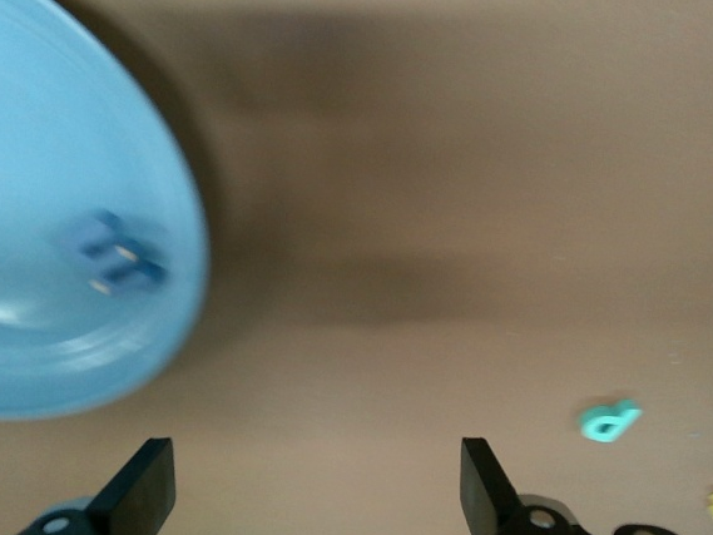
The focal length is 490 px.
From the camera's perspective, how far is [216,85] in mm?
180

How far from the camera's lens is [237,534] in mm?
330

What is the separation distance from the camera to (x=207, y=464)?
0.290 m

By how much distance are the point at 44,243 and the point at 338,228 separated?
4.89 inches

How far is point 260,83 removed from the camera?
0.181 meters

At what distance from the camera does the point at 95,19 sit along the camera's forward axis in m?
0.164

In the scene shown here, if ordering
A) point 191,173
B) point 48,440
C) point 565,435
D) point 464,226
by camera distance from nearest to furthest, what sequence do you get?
point 191,173 → point 464,226 → point 48,440 → point 565,435

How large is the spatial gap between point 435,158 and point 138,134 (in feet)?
0.381

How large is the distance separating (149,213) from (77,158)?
33mm

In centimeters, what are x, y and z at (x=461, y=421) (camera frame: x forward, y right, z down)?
(29.1, 6.3, 9.2)

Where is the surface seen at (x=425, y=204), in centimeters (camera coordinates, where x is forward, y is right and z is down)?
(21.4, 3.0, -2.8)

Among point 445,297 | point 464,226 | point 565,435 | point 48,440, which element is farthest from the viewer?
point 565,435

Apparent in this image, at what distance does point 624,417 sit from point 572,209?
15.0cm

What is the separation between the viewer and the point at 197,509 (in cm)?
31.2

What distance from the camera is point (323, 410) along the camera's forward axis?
27.5 cm

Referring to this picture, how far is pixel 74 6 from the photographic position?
162 mm

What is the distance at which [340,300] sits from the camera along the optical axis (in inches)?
9.34

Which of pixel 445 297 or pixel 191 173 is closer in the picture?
pixel 191 173

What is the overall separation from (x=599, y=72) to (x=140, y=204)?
19.0 centimetres

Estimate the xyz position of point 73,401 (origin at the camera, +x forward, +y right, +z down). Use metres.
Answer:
(0.224, -0.132, 0.063)

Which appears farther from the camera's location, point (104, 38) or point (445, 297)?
point (445, 297)

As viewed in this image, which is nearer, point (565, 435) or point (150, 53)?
point (150, 53)

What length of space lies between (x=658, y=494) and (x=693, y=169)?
0.258m
